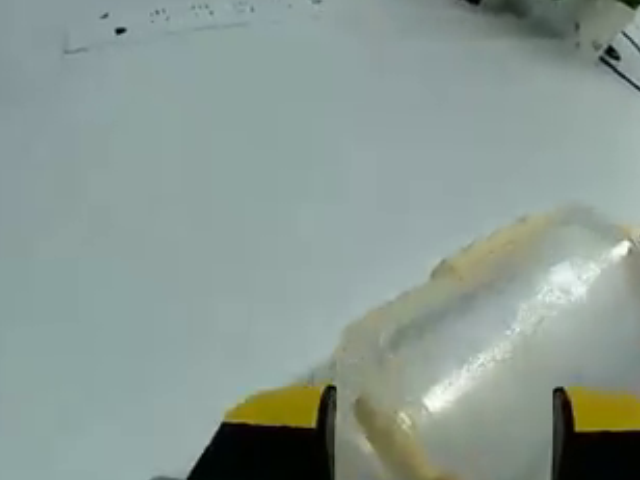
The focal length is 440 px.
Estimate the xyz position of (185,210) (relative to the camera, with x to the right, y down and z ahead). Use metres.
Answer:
(-0.077, -0.014, 0.241)

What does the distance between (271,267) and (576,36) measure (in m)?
0.552

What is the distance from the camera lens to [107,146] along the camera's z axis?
0.254 meters

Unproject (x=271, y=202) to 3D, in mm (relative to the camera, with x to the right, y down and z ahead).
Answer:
(-29, -21, 257)

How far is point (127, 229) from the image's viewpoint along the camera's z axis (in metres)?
0.227

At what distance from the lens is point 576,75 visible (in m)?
0.473

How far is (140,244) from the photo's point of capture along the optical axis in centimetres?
22.4

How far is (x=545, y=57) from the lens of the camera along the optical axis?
0.477m

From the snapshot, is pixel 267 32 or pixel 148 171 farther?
pixel 267 32

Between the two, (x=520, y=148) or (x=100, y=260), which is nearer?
(x=100, y=260)

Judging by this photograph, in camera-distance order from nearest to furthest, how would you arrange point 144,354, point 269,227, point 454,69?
point 144,354 < point 269,227 < point 454,69

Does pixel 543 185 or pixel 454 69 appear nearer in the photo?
pixel 543 185

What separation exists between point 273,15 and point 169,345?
0.313m

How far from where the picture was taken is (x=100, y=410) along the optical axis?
0.567 ft

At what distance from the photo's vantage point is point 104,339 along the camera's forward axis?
19.2 cm

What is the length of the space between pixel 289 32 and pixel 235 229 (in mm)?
217

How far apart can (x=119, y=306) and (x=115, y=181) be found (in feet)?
0.255

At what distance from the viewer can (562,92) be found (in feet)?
1.411

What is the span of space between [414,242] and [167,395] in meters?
0.166

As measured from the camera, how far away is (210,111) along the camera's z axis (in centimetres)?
28.9

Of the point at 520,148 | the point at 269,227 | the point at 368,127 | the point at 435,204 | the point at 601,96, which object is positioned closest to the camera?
the point at 269,227

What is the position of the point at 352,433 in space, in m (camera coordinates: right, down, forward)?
(0.010, 0.089, 0.190)

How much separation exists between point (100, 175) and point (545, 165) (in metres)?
0.342
